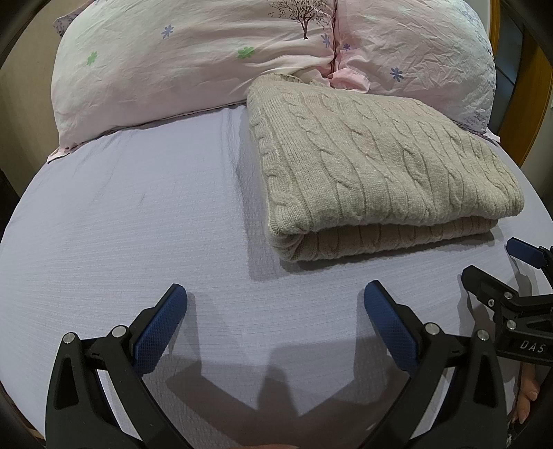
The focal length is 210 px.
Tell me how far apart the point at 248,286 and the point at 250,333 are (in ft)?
0.094

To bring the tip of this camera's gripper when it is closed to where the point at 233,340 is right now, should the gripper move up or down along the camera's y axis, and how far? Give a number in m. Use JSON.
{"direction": "down", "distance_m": 0.028}

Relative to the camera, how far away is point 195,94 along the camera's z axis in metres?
0.248

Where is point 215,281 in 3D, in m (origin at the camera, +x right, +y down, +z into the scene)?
(-0.036, 0.034, 0.126)

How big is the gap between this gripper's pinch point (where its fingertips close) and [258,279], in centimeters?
1.1

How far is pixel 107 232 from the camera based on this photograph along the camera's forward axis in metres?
0.147

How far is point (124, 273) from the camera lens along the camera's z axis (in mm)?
126

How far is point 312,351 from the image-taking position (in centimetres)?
10.1

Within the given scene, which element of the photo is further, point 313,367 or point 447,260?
point 447,260

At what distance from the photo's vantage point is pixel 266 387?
89mm

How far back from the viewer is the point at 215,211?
0.159 m

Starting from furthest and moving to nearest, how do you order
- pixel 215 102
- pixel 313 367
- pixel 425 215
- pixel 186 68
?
pixel 215 102
pixel 186 68
pixel 425 215
pixel 313 367

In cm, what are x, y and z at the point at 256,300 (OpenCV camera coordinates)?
(-1.0, 4.3, 11.9)

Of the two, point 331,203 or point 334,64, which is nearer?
point 331,203

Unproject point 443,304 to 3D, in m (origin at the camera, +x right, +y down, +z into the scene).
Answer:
(0.120, 0.055, 0.109)

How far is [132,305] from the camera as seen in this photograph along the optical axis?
0.112 m

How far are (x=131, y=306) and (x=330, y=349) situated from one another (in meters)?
0.126

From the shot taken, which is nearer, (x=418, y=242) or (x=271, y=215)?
(x=271, y=215)

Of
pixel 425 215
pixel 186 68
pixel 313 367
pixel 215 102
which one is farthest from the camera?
pixel 215 102

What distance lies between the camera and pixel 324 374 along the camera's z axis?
92 mm

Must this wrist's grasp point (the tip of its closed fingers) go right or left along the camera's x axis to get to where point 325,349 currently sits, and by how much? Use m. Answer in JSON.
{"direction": "right", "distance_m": 0.028}

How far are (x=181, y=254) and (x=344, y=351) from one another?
12.0cm

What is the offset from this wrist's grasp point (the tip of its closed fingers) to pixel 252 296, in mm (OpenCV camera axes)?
(-12, 6, -10)

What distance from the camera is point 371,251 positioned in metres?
0.130

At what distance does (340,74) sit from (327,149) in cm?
27.2

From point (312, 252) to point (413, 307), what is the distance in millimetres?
80

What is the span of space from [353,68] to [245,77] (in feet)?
0.593
